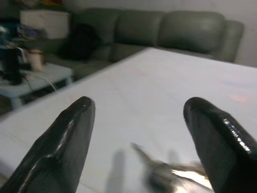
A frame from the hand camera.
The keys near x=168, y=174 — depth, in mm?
Around 197 millimeters.
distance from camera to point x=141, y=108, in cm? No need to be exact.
Around 33 centimeters.
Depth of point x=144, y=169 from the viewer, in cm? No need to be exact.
Around 20 centimeters.
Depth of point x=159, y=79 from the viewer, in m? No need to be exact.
Around 0.48 meters.
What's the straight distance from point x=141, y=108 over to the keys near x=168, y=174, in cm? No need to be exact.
Around 15 centimeters.
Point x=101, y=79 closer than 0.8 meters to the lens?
Yes.
